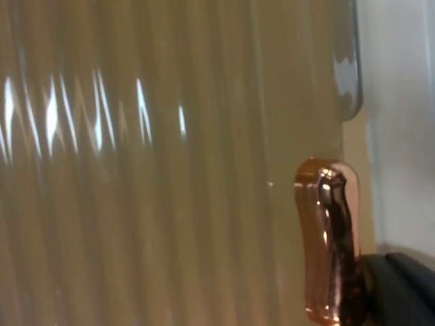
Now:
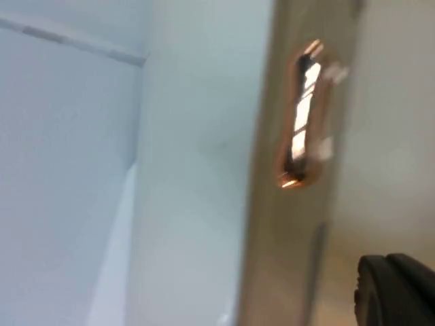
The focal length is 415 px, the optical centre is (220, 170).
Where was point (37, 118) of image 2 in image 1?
out of view
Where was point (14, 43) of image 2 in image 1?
out of view
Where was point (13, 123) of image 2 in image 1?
out of view
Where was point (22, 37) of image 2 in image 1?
out of view
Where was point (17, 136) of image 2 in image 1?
out of view
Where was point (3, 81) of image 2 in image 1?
out of view
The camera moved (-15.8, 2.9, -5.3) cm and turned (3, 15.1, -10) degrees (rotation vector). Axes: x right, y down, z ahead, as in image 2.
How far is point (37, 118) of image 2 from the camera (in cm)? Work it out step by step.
Same point in image 1: out of view, so can't triangulate
Depth by eye ~ 42.5 cm
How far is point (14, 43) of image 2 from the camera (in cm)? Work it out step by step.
Same point in image 1: out of view, so can't triangulate
Depth by eye ~ 38.2 cm
